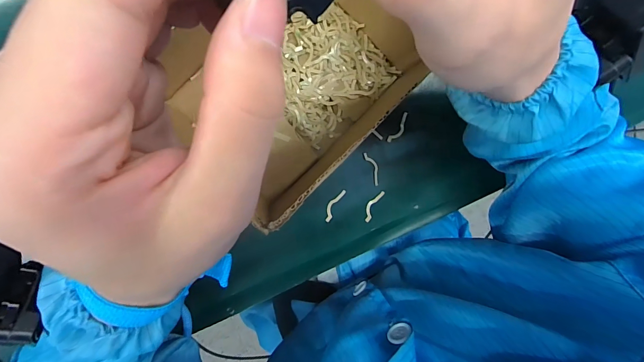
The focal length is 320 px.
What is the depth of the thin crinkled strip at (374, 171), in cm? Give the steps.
Endpoints: (365, 152), (378, 185)
True size: about 3.7 cm
Size in pixels = sqrt((378 - 365)^2 + (185 - 152)^2) = 35 px
Distance from the camera = focal length * true size / size in pixels = 320 * 3.7 / 35 = 33.8 cm
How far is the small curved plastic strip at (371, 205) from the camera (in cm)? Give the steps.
Endpoints: (382, 191), (365, 222)
True size: about 3.8 cm
Size in pixels = sqrt((382 - 365)^2 + (222 - 191)^2) = 35 px
Distance from the camera = focal length * true size / size in pixels = 320 * 3.8 / 35 = 34.7 cm
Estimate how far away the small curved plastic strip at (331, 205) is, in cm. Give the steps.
Endpoints: (343, 189), (325, 222)
True size: about 3.9 cm
Size in pixels = sqrt((343 - 325)^2 + (222 - 189)^2) = 38 px
Distance from the camera = focal length * true size / size in pixels = 320 * 3.9 / 38 = 32.8 cm
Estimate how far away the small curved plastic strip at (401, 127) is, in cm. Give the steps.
Endpoints: (407, 112), (388, 142)
True size: about 3.8 cm
Size in pixels = sqrt((407 - 388)^2 + (142 - 112)^2) = 36 px
Distance from the camera = focal length * true size / size in pixels = 320 * 3.8 / 36 = 33.8 cm
